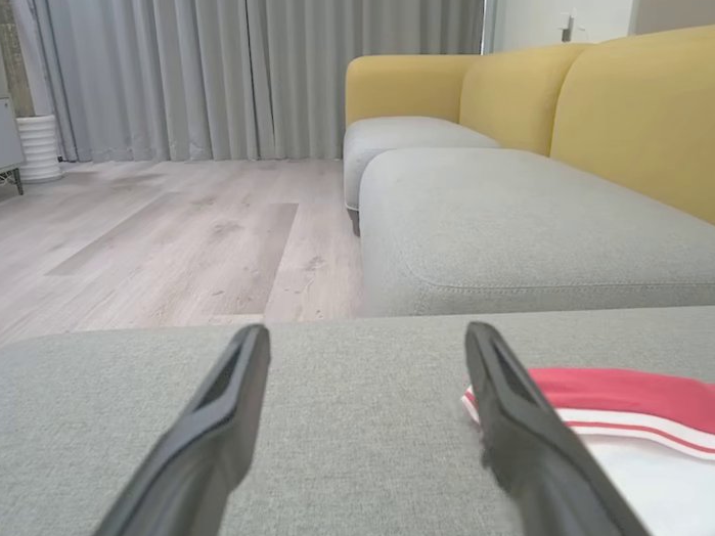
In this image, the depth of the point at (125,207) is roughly 2.325 m.
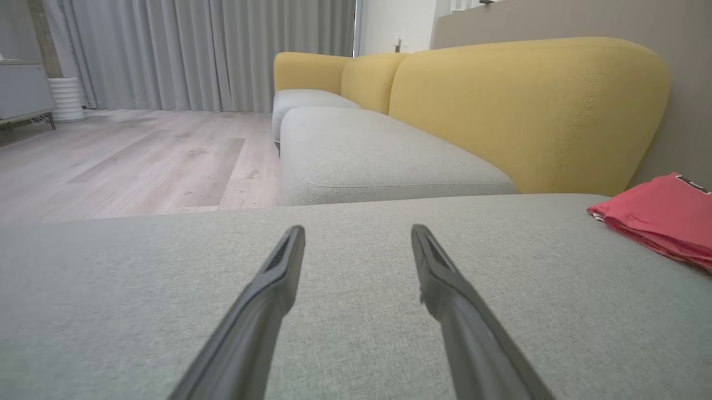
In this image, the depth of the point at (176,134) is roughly 2.045 m.
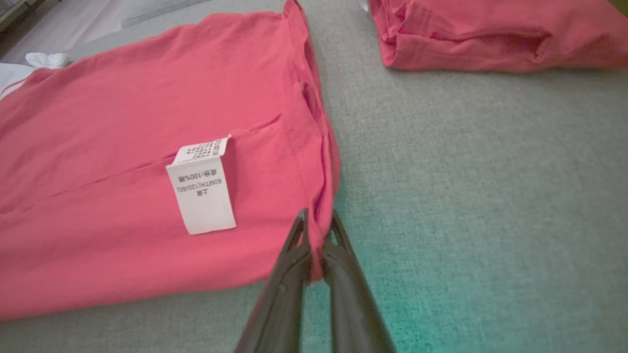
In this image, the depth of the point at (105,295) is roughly 0.117 m.
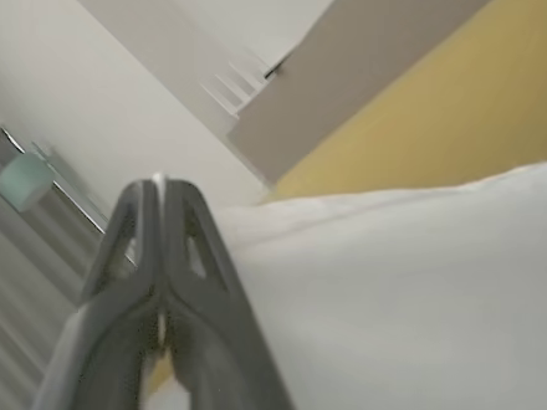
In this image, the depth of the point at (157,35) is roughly 1.964 m.
